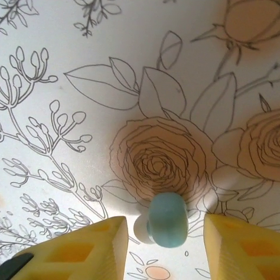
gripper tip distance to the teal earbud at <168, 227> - 11 mm
